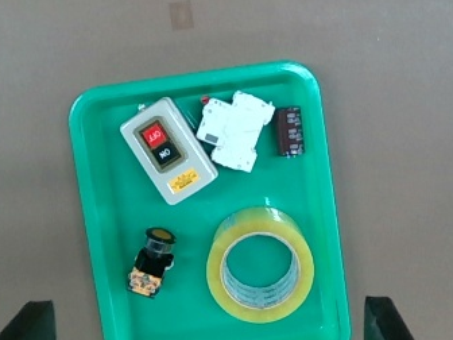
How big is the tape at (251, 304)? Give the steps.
Physical span ≈ 11.7 cm
Edge pixels: (232, 215), (283, 317)
Apparent span = √((283 − 232)² + (317 − 215)²) = 114 px
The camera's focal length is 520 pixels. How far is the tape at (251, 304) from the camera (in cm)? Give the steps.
Distance = focal length × physical span / apparent span = 520 × 11.7 / 114 = 53.4 cm
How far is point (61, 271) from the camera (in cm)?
58.0
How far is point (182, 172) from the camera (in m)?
0.523
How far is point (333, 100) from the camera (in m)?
0.576
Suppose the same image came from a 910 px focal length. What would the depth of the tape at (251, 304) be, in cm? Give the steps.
Distance = focal length × physical span / apparent span = 910 × 11.7 / 114 = 93.4 cm
